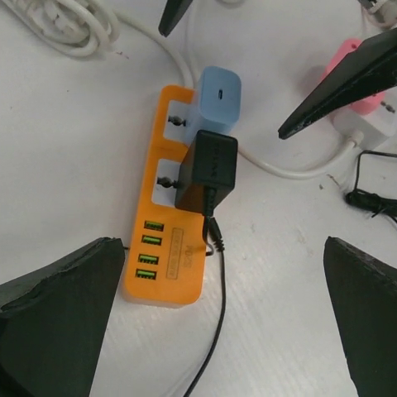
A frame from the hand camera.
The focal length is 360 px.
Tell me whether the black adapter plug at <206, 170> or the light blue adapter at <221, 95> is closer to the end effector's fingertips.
The black adapter plug
